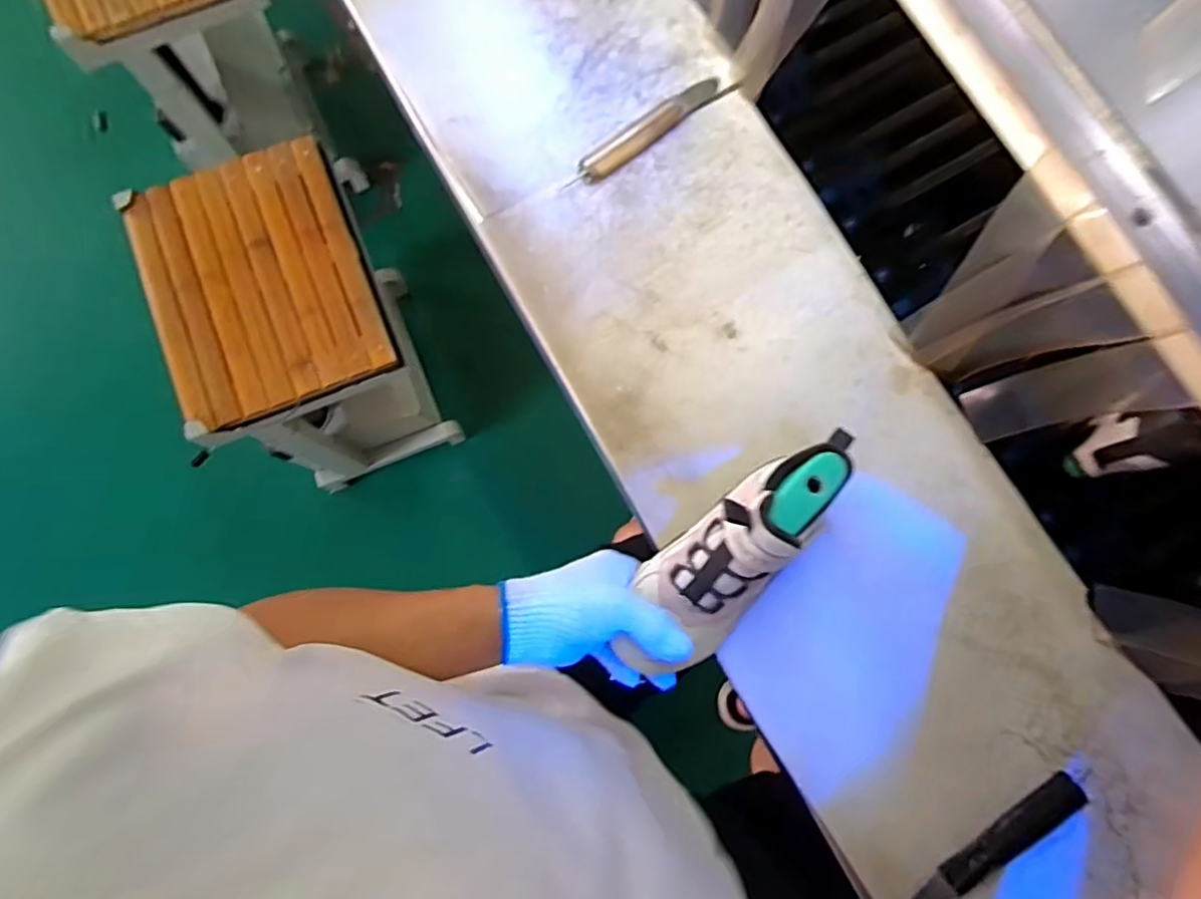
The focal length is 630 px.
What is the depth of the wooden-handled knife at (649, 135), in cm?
60.9
